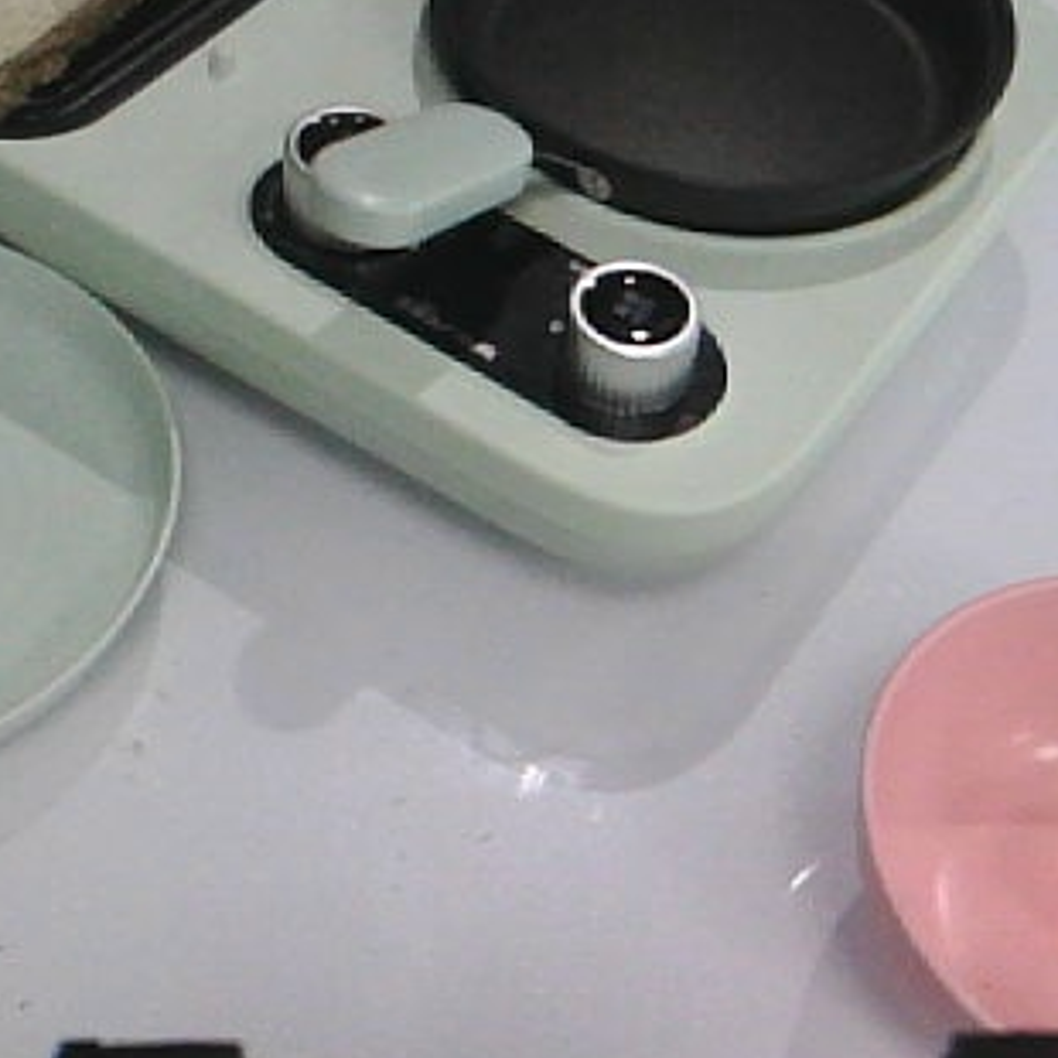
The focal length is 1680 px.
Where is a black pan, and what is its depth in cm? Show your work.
Position in the image: (718, 80)
Edge pixels: (452, 81), (1008, 81)
Apparent span = 1008 - 452 = 556 px
Physical span ≈ 15.0 cm
Depth = focal length · physical span / apparent span = 1680 · 15.0 / 556 = 45.3 cm
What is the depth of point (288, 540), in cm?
45.0
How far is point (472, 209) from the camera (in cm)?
39.3
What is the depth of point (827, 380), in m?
0.419
